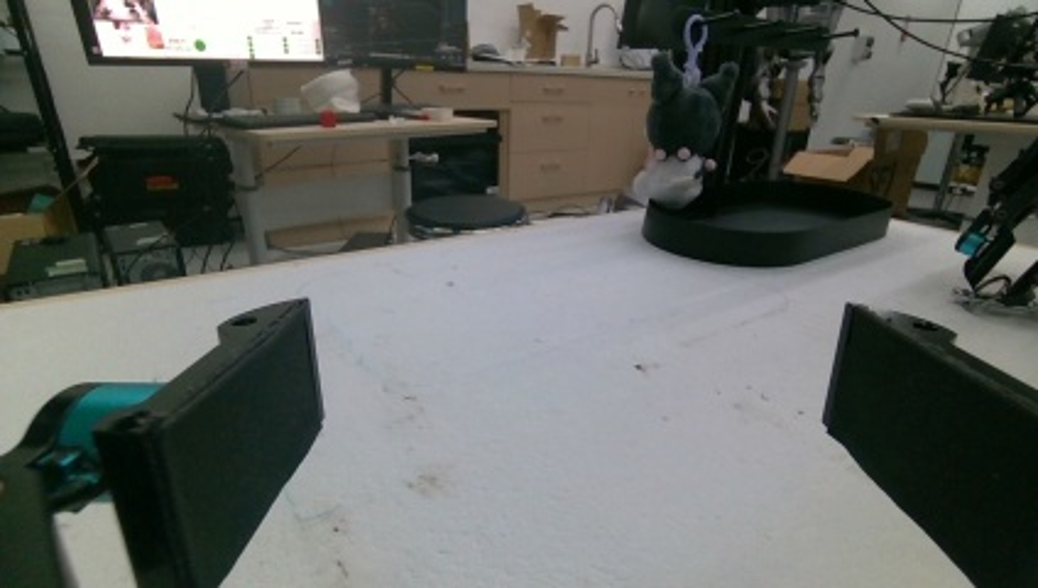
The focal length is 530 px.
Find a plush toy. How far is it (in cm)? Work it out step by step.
Location: (686, 111)
Edge pixels: (648, 126), (715, 138)
Span in the image = sqrt((715 - 648)^2 + (138 - 126)^2) = 68 px
Real span ≈ 5.9 cm
Depth = focal length * real span / span in the image = 530 * 5.9 / 68 = 46.0 cm
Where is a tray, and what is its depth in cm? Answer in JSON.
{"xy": [747, 233], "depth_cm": 41.6}
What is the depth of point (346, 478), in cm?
19.2
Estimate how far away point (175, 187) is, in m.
2.250
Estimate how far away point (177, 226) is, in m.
2.322
